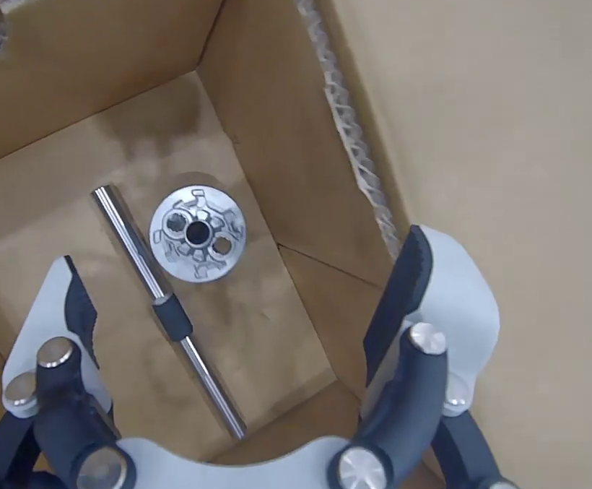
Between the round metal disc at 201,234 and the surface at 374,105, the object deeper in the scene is the round metal disc at 201,234.
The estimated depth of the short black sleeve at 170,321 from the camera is 25 centimetres.
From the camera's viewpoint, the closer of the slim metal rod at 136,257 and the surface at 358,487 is the surface at 358,487.
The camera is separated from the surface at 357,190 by 14 centimetres.
